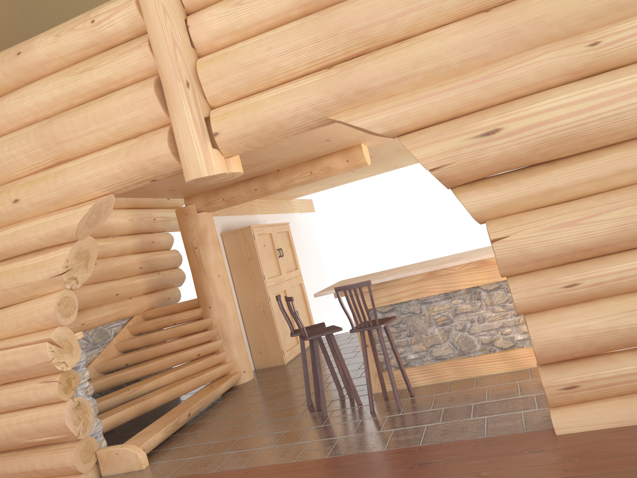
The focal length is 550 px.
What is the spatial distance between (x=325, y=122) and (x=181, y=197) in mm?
4491

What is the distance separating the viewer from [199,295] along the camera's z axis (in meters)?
8.72

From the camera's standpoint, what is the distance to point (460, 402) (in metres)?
5.23

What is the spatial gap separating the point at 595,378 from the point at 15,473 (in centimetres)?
563

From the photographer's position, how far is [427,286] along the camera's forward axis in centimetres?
599

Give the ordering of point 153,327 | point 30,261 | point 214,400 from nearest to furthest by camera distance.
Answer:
point 30,261, point 214,400, point 153,327

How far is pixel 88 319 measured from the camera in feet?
25.6

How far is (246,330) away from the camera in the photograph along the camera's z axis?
945cm

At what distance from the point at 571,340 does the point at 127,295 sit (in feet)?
22.0

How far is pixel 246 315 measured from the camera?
9.43 metres

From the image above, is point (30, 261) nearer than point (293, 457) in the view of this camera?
No

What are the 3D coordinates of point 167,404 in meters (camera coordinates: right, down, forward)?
(-2.31, 2.54, 8.44)

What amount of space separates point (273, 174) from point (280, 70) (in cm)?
367

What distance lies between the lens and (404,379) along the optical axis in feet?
20.1

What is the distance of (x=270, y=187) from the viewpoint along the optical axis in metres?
8.28

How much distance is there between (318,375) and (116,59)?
3.73m

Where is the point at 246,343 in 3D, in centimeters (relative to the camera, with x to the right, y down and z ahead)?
(-123, 178, 942)

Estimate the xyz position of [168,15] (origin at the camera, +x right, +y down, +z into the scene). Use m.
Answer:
(-1.31, -1.95, 4.83)

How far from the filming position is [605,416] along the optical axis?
3943 millimetres

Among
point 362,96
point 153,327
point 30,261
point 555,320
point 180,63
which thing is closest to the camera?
point 555,320

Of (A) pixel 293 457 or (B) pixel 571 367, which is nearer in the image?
(B) pixel 571 367

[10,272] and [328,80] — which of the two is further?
[10,272]

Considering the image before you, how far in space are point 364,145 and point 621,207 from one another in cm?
454
